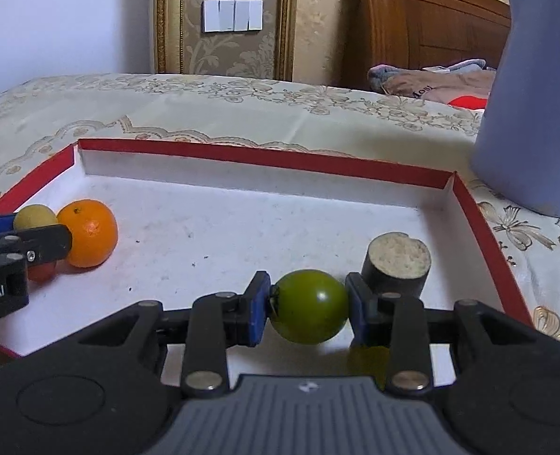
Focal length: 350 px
1. Of the green tomato at (310, 305) and the orange at (88, 232), which has the smaller depth?
the green tomato
2. Of the yellowish fruit at (366, 359) and the point at (183, 126), which has the smaller depth?
the yellowish fruit at (366, 359)
3. Of the point at (26, 112) and the point at (287, 59), which has the smaller depth?
the point at (26, 112)
4. Of the point at (341, 220) and the point at (409, 136), which has the smaller depth?
the point at (341, 220)
